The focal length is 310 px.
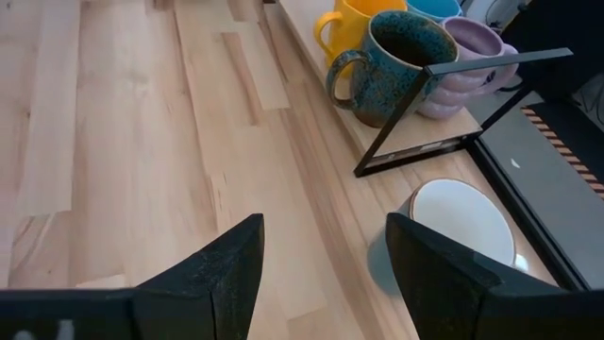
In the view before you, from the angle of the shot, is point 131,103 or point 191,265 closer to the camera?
point 191,265

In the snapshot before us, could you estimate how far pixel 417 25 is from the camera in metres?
0.351

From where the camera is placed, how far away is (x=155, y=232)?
1.049 feet

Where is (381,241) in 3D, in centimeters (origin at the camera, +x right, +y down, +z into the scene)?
(9.5, 8.0, 35.4)

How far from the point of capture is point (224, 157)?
38.4 cm

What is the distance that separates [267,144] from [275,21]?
11.02 inches

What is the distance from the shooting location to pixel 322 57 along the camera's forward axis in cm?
45.5

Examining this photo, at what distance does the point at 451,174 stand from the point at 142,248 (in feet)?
1.346

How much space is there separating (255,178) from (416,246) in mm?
306

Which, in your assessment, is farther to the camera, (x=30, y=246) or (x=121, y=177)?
(x=121, y=177)

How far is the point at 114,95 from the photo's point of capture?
40.1cm

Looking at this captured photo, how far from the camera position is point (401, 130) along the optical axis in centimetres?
40.2

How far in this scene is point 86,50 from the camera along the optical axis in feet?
1.415

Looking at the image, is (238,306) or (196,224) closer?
(238,306)

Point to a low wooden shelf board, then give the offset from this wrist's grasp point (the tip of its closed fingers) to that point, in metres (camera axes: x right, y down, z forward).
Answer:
(414, 132), offset (0.143, -0.071, 0.298)

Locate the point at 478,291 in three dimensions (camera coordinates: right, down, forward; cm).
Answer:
(3.5, 2.3, 6.0)

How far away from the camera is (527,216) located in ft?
1.340

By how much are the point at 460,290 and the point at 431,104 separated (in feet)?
1.251
